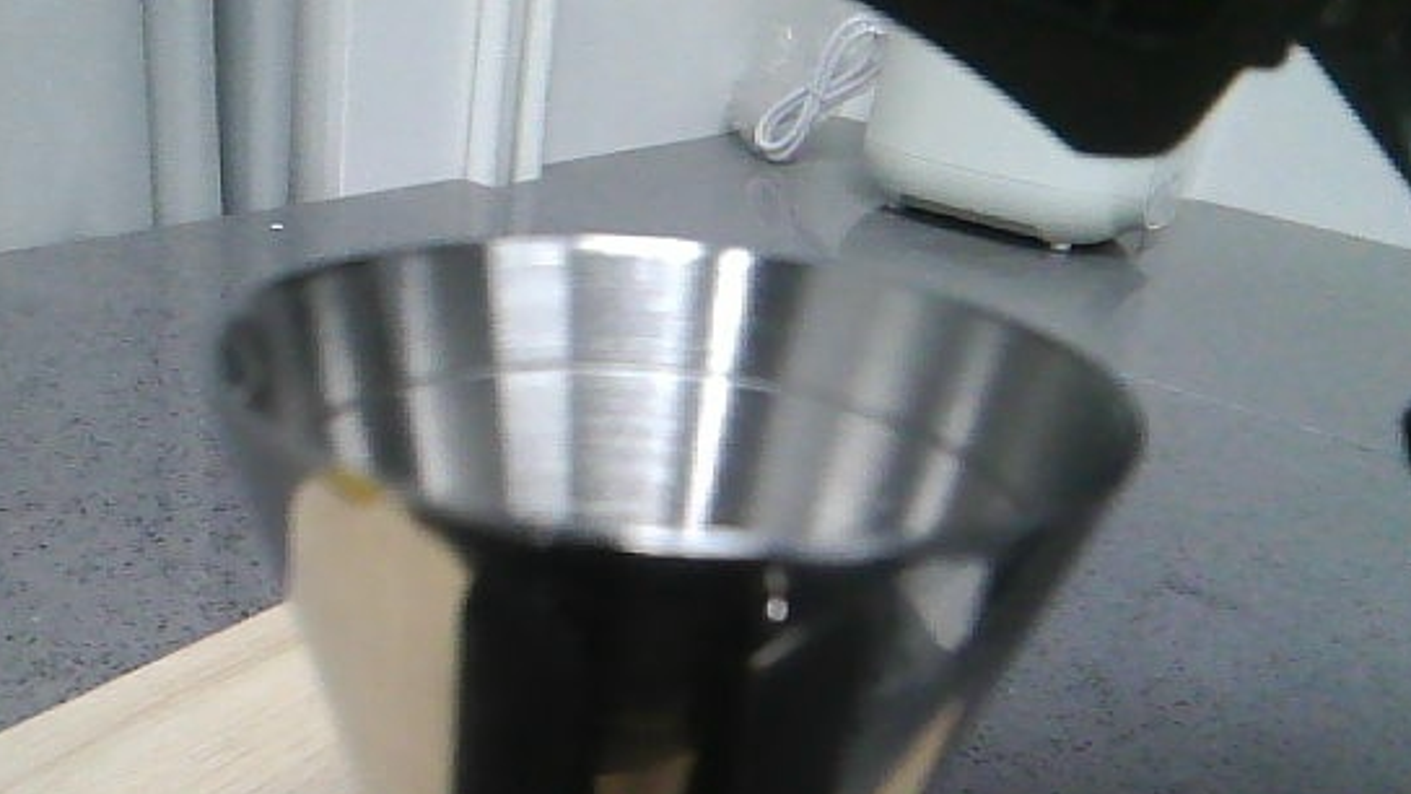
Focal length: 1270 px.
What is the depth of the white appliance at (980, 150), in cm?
89.4
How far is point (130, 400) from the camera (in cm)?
46.5
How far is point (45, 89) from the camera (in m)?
0.582
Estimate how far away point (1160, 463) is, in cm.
55.3
